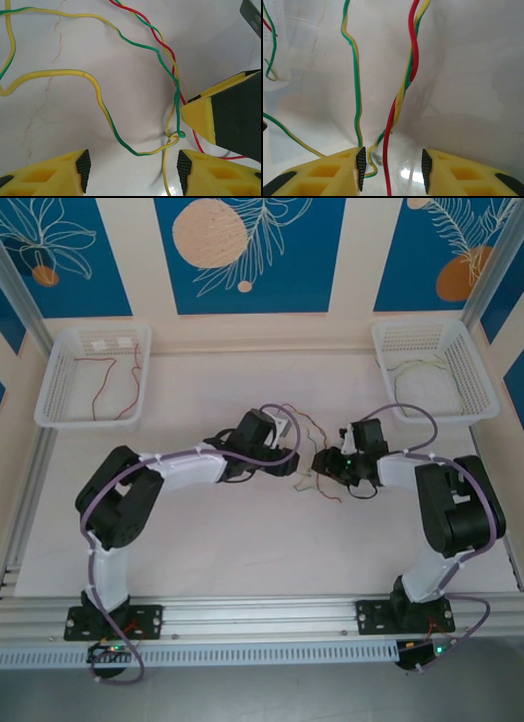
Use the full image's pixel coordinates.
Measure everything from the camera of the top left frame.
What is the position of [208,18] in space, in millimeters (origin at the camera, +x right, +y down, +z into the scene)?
(116, -118, 236)

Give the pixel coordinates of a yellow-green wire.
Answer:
[138,154]

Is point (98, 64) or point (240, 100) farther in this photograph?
point (98, 64)

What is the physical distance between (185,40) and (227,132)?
0.140 metres

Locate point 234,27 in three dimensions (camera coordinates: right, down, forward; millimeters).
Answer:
(165, -112, 252)

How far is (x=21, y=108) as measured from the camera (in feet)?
0.425

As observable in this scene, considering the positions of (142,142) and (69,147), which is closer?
(69,147)

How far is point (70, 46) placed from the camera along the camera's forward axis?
0.156 m

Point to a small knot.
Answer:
(176,137)

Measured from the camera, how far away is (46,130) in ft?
0.432

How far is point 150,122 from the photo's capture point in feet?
0.539

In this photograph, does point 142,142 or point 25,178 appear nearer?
point 25,178

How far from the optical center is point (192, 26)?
0.220 m

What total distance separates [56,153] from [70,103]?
4.3cm

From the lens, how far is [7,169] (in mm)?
117

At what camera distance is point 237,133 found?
0.106m

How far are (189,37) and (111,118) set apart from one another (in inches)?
5.96

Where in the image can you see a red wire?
[156, 37]

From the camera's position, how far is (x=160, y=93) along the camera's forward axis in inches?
6.95

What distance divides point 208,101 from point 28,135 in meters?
0.140
